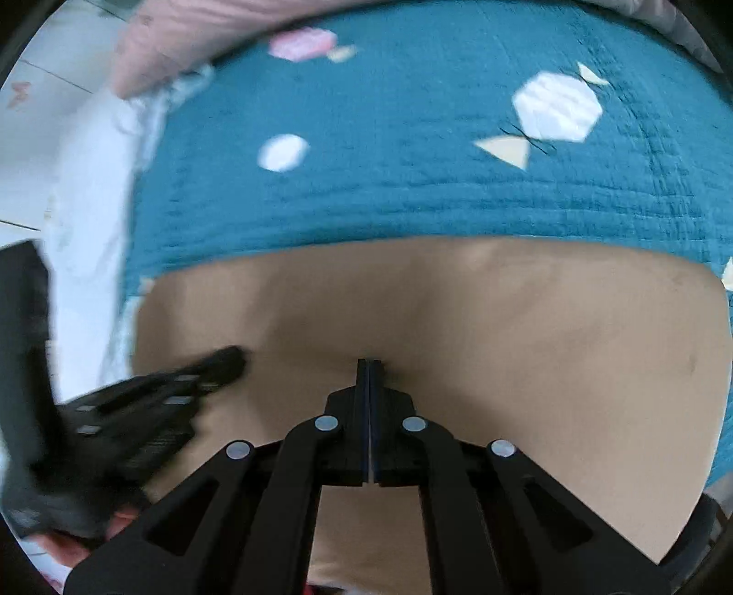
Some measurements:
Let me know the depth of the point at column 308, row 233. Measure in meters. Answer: around 0.199 m
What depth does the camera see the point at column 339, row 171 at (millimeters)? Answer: around 195 mm
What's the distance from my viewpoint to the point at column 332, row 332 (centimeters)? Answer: around 17.2 cm
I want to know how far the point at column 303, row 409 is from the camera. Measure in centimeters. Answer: around 17.3 cm
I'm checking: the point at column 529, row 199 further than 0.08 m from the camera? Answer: yes
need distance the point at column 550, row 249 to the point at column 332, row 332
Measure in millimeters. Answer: around 142 mm
